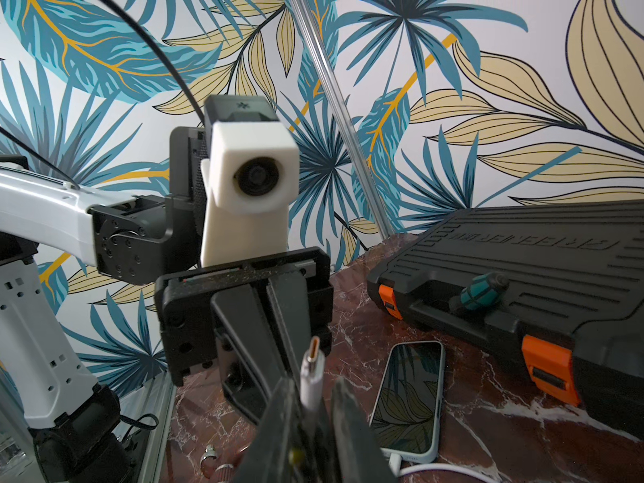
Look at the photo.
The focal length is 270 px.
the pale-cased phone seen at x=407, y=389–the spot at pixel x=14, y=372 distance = 47.9 centimeters
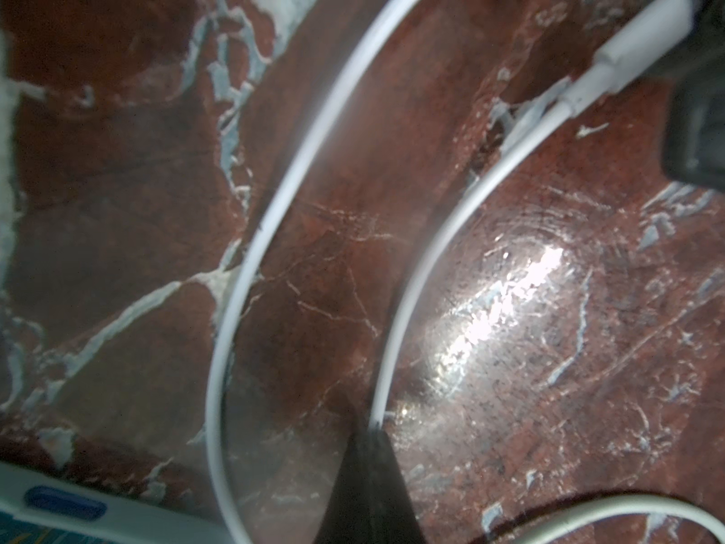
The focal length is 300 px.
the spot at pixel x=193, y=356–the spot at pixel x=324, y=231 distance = 5.2 centimeters
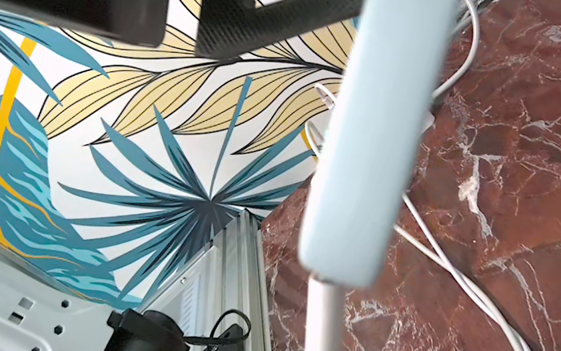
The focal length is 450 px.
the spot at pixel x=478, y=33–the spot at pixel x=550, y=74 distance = 11.3 centimeters
